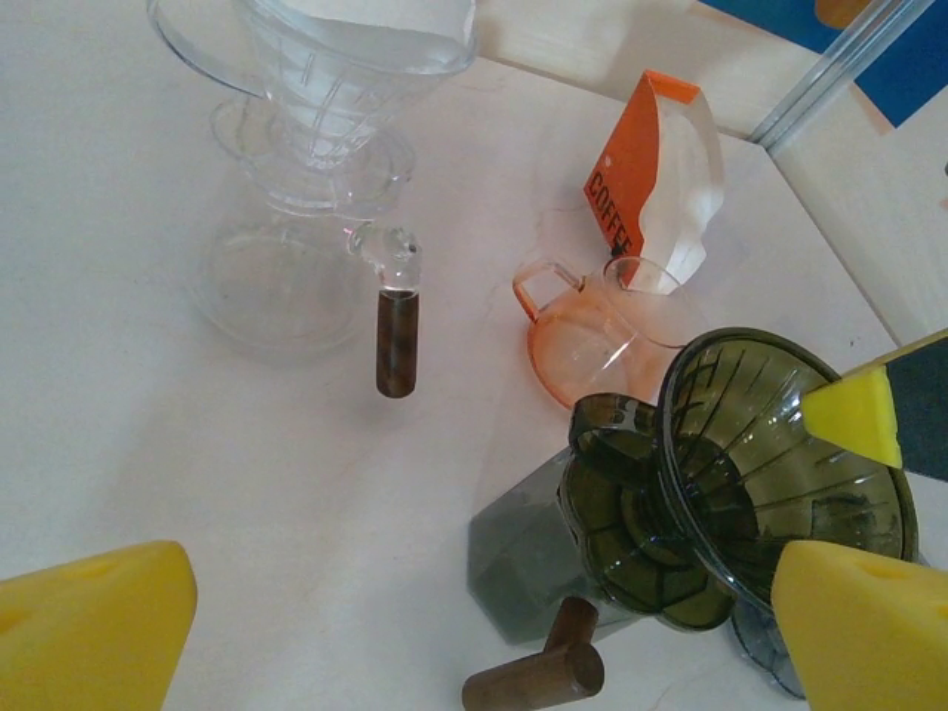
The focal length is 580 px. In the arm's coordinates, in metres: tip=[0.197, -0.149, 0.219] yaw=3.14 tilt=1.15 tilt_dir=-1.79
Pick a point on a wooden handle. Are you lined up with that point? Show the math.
Wooden handle: pixel (535, 677)
Where the gripper would land if lowered straight down: (275, 709)
Offset right in the picture: about 0.089 m
Offset up in the picture: about 0.008 m
Picture right, in the arm's axes = (cos(yaw), sin(yaw)) = (cos(3.14), sin(3.14)) = (-1.000, 0.002)
Picture up, in the arm's axes = (-sin(yaw), cos(yaw)) = (-0.002, -1.000)
Move = offset right * picture right + offset up * picture up = 0.089 * (-1.000, 0.002) + 0.008 * (-0.002, -1.000) = (-0.089, -0.008) m
Goal = tip + move = (0.197, -0.149) + (-0.089, -0.008) = (0.108, -0.157) m
Distance to move = sqrt((-0.089)^2 + (-0.008)^2) = 0.089 m
Lined up (within 0.02 m)? 0.089 >= 0.02, so no
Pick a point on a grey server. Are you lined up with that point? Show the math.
Grey server: pixel (533, 556)
Where the gripper would land if lowered straight down: (275, 709)
Offset right in the picture: about 0.094 m
Offset up in the picture: about 0.058 m
Picture right, in the arm's axes = (cos(yaw), sin(yaw)) = (cos(3.14), sin(3.14)) = (-1.000, 0.002)
Picture up, in the arm's axes = (-sin(yaw), cos(yaw)) = (-0.002, -1.000)
Move = offset right * picture right + offset up * picture up = 0.094 * (-1.000, 0.002) + 0.058 * (-0.002, -1.000) = (-0.094, -0.058) m
Goal = tip + move = (0.197, -0.149) + (-0.094, -0.058) = (0.103, -0.207) m
Distance to move = sqrt((-0.094)^2 + (-0.058)^2) = 0.110 m
Lined up (within 0.02 m)? 0.110 >= 0.02, so no
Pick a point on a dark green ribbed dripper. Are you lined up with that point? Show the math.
Dark green ribbed dripper: pixel (770, 474)
Where the gripper would land if lowered straight down: (275, 709)
Offset right in the picture: about 0.158 m
Offset up in the picture: about 0.073 m
Picture right, in the arm's axes = (cos(yaw), sin(yaw)) = (cos(3.14), sin(3.14)) = (-1.000, 0.002)
Picture up, in the arm's axes = (-sin(yaw), cos(yaw)) = (-0.002, -1.000)
Move = offset right * picture right + offset up * picture up = 0.158 * (-1.000, 0.002) + 0.073 * (-0.002, -1.000) = (-0.158, -0.073) m
Goal = tip + move = (0.197, -0.149) + (-0.158, -0.073) = (0.039, -0.222) m
Distance to move = sqrt((-0.158)^2 + (-0.073)^2) = 0.174 m
Lined up (within 0.02 m)? 0.174 >= 0.02, so no
